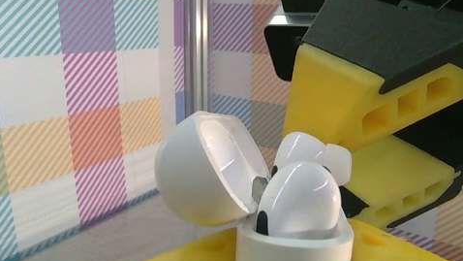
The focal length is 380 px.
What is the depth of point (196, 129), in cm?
6.2
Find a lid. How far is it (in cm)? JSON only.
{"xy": [209, 164], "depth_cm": 6.0}
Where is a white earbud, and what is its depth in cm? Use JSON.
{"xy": [299, 203], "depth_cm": 6.5}
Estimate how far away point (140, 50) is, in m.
0.652
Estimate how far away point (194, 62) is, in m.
0.737
